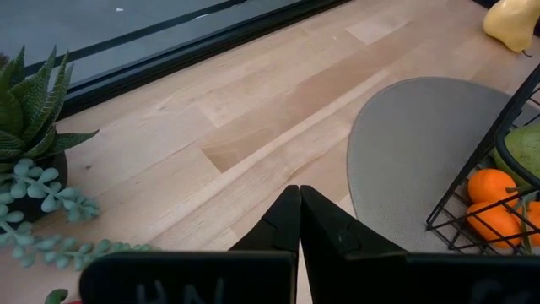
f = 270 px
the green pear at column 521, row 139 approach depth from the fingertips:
6.7 in.
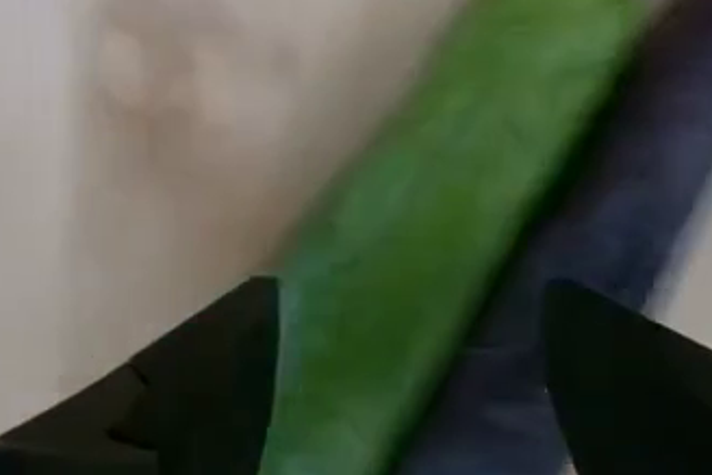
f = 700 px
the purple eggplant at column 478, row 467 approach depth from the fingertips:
0.7 in.
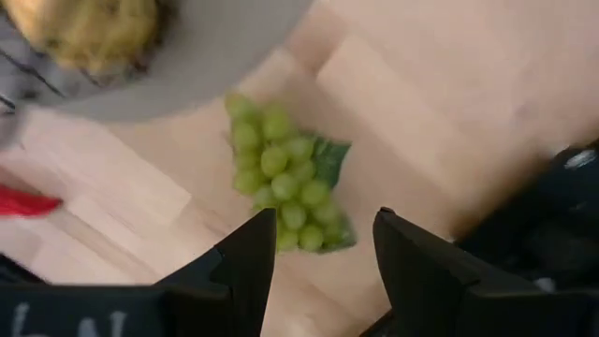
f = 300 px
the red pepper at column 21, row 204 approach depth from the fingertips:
5.7 in.
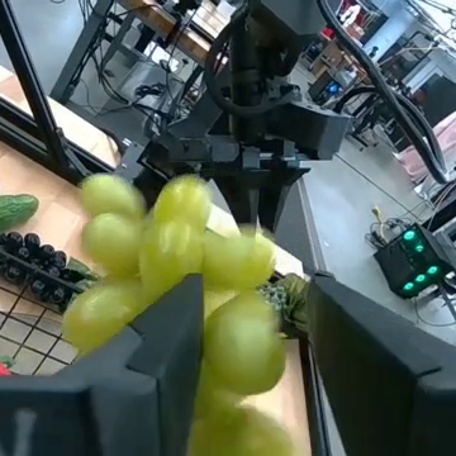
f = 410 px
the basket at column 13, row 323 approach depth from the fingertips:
10.9 in.
